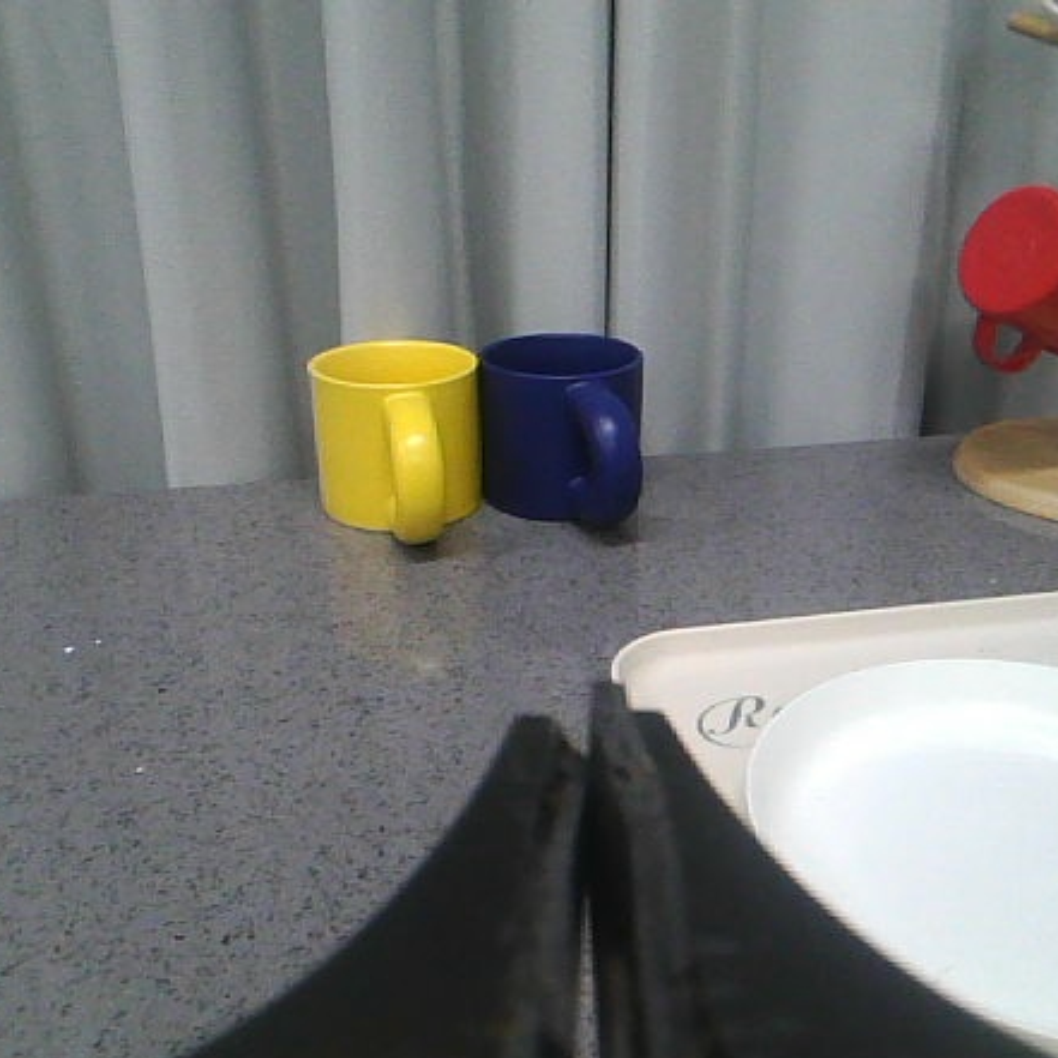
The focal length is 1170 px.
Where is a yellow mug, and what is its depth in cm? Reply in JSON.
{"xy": [397, 401], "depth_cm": 57.9}
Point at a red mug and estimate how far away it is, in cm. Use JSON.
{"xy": [1056, 269], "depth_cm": 55.3}
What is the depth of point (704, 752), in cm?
43.1
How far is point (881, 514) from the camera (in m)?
0.63
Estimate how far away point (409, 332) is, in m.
0.66
